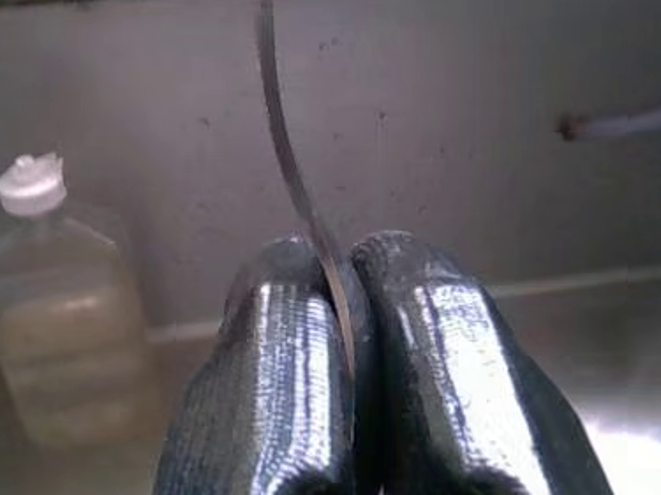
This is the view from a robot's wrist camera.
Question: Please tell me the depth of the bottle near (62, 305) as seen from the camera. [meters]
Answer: 0.356

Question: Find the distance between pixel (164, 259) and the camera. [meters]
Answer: 0.428

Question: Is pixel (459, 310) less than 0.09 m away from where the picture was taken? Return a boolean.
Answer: true

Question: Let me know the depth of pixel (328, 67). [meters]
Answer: 0.381

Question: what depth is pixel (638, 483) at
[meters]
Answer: 0.389

